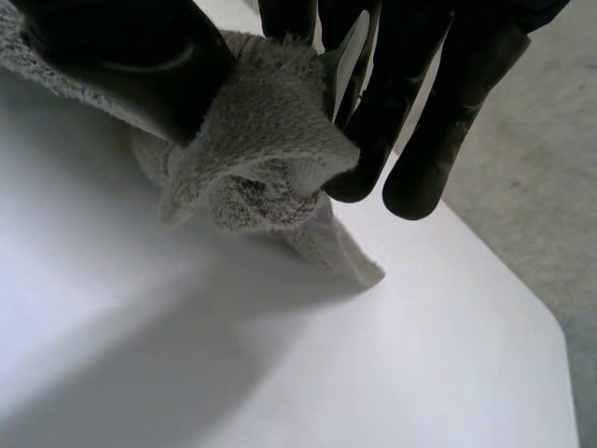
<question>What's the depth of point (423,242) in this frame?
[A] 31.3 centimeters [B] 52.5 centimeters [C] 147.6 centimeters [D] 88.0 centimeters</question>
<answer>[B] 52.5 centimeters</answer>
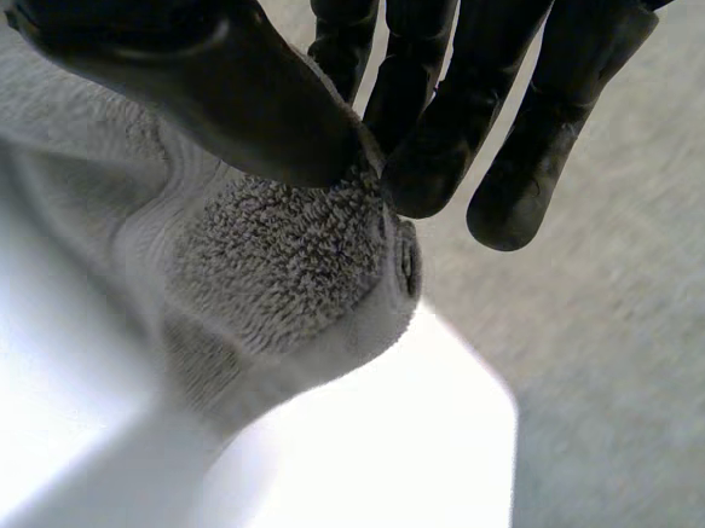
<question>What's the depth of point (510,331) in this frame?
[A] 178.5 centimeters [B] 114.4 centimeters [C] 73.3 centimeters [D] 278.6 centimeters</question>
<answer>[C] 73.3 centimeters</answer>
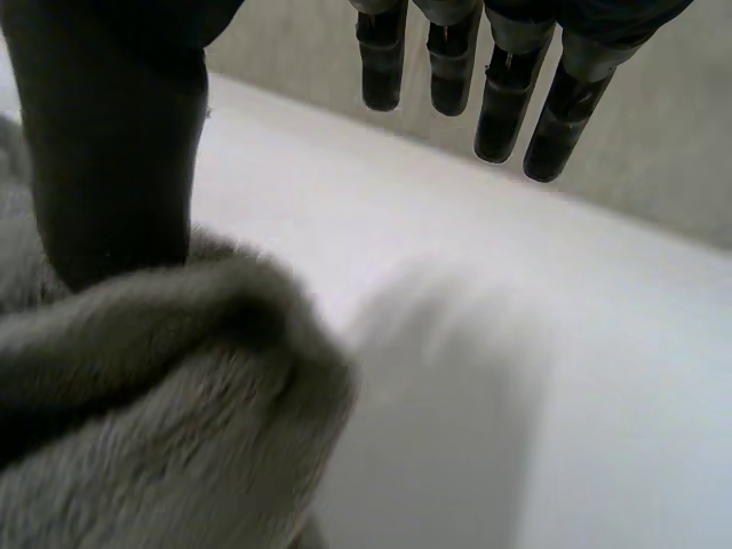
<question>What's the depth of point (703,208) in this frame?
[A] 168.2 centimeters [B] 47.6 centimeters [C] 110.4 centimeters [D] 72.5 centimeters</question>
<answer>[B] 47.6 centimeters</answer>
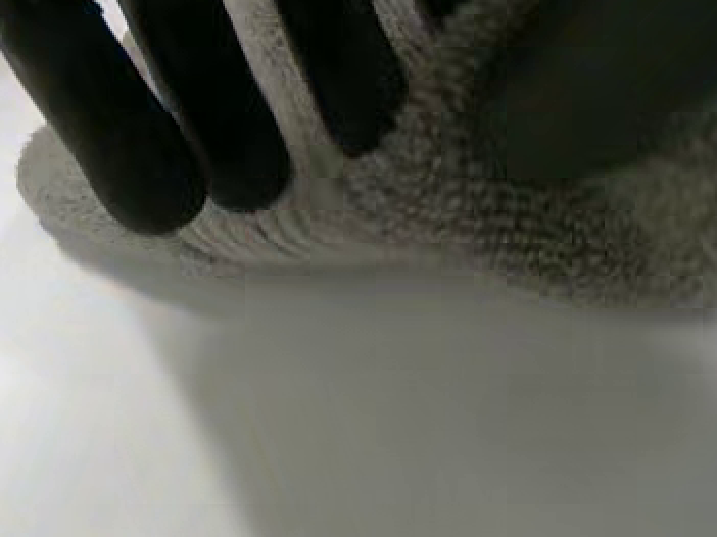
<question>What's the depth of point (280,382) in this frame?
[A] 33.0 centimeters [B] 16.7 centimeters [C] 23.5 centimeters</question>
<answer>[B] 16.7 centimeters</answer>
